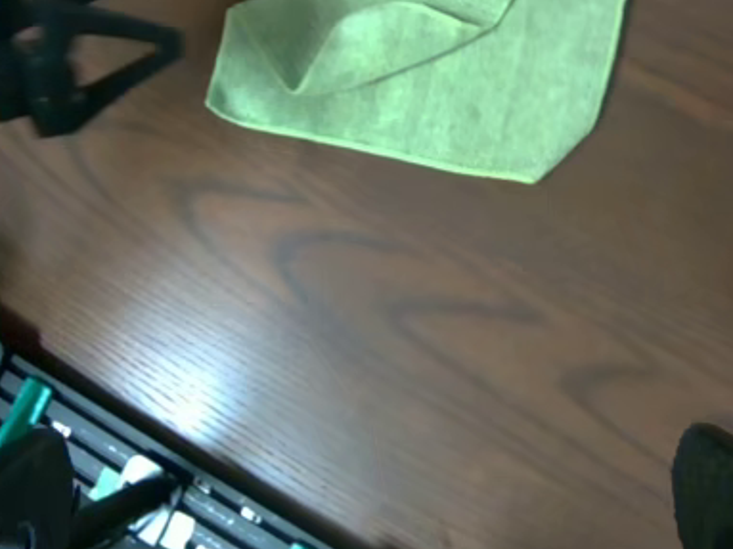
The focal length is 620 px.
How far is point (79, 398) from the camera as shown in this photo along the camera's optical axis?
1.535 feet

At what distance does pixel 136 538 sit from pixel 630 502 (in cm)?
35.1

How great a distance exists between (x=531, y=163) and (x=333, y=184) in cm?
14.9

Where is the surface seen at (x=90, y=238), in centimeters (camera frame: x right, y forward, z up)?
(-22.3, 50.0, 3.0)

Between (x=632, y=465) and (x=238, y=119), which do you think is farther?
(x=238, y=119)

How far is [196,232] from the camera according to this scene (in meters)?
0.489

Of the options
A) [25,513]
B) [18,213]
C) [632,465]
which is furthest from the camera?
[18,213]

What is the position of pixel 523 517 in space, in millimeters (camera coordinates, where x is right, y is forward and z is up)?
(109, 439, -169)

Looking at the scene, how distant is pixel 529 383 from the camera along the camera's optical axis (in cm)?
44.6

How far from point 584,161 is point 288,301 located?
245mm

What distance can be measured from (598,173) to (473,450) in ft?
0.724

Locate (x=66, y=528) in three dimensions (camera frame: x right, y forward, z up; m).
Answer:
(-0.047, 0.098, -0.040)

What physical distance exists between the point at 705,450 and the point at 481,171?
1.279 feet

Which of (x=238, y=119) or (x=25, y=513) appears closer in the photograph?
(x=25, y=513)

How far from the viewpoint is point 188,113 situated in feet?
1.638

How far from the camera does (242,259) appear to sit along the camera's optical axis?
48.2cm

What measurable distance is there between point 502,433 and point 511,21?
1.013 ft

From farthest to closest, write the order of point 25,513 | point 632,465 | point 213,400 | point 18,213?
point 18,213 → point 213,400 → point 632,465 → point 25,513

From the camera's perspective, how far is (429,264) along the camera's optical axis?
0.463 meters

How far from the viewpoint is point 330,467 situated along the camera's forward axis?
45.9 centimetres

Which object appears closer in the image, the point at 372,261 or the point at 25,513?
the point at 25,513

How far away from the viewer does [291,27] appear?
1.619ft

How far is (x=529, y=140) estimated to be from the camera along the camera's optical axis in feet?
1.506
